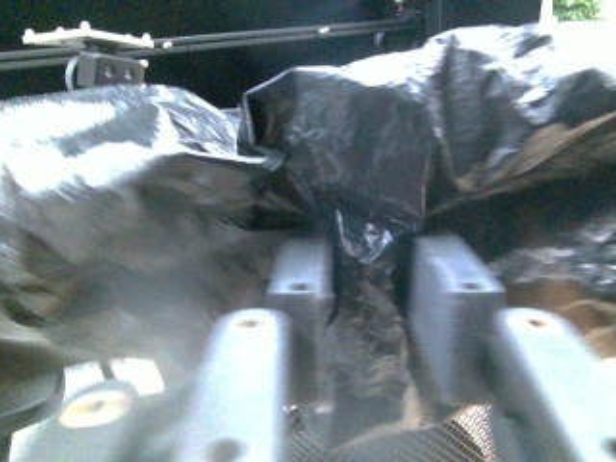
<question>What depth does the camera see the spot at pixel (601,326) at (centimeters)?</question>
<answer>about 9.8 cm</answer>
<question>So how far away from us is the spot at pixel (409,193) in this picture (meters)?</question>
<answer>about 0.088 m</answer>
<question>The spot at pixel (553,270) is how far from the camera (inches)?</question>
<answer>about 3.9 in</answer>
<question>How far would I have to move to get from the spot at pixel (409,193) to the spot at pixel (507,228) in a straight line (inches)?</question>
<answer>about 1.3 in</answer>
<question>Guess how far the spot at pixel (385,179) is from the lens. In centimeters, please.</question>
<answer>about 8.9 cm</answer>
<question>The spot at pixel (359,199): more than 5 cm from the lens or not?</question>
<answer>yes</answer>
